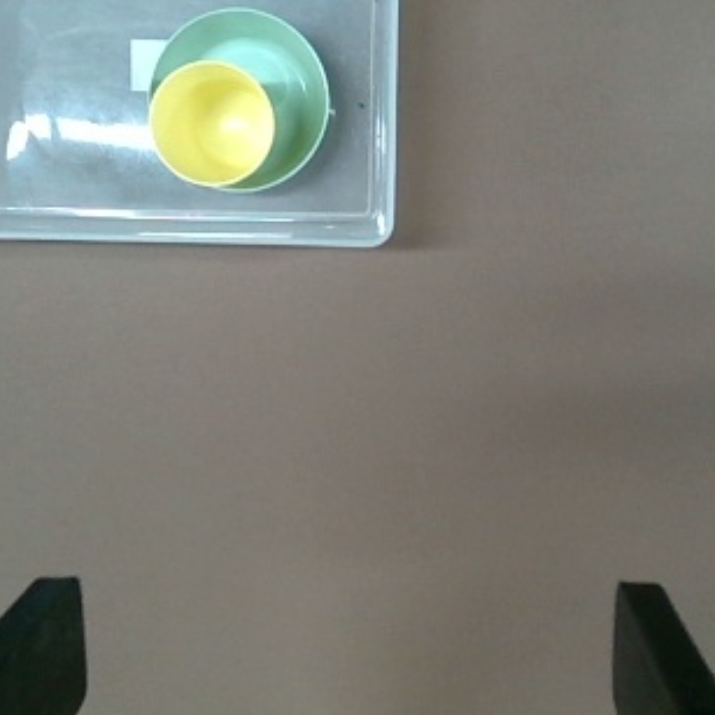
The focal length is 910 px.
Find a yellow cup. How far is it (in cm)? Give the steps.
Pixel: (208, 110)
Opposite edges: (211, 61), (211, 187)
Span in pixels = 187 - 61 = 126 px
Actual span: about 7.7 cm
Depth = focal length * actual span / span in pixels = 910 * 7.7 / 126 = 55.6 cm
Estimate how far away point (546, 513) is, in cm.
67.7
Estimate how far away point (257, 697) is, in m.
0.691
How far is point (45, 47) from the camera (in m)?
0.632
